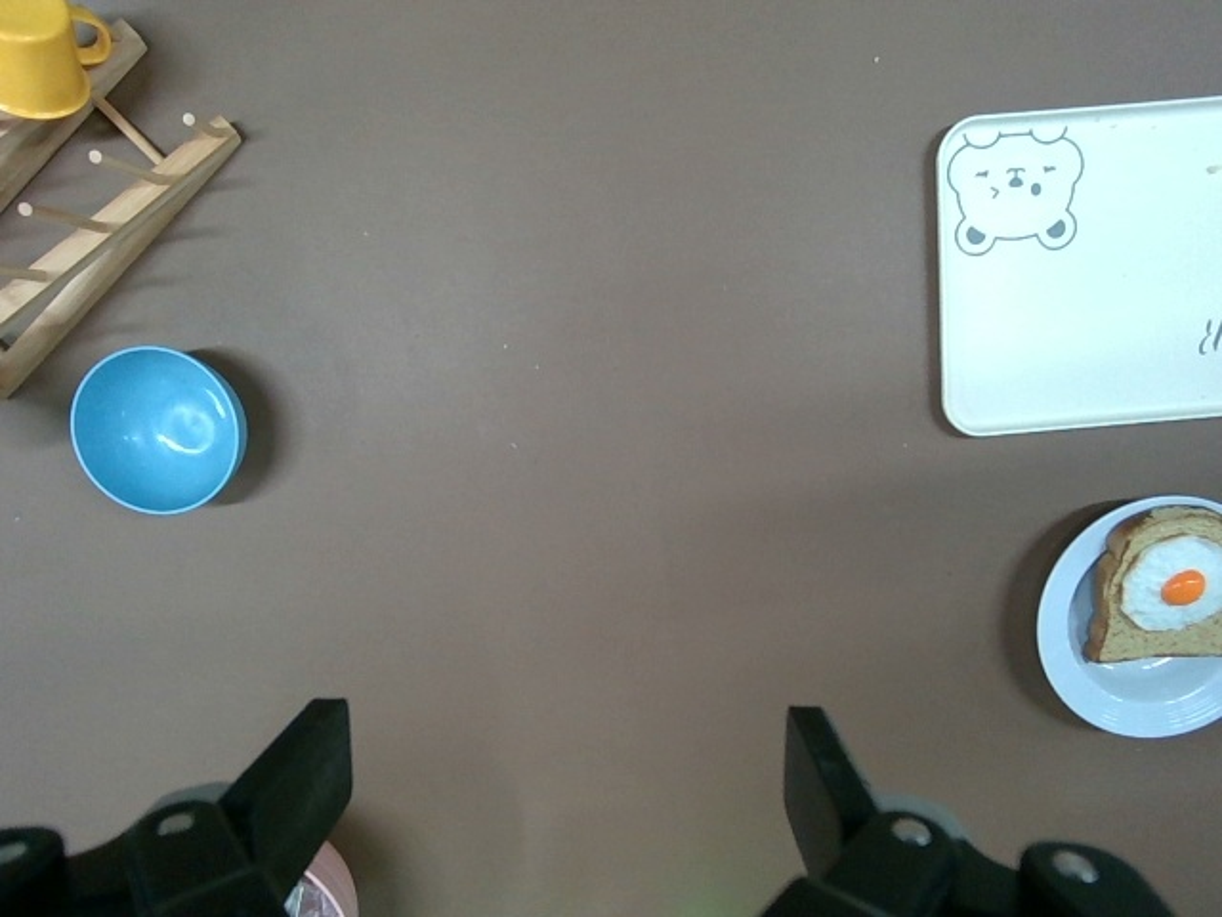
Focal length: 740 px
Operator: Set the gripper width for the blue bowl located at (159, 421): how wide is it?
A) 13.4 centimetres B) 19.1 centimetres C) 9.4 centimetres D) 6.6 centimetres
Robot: A
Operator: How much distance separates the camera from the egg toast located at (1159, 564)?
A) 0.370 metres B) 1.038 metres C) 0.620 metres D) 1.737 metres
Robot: C
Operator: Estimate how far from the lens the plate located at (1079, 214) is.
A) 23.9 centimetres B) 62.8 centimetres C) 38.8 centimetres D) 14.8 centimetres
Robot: B
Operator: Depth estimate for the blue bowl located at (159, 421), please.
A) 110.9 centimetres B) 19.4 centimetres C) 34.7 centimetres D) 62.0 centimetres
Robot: D
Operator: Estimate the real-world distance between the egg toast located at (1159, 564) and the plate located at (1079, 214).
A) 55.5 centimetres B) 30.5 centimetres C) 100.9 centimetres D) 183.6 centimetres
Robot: B
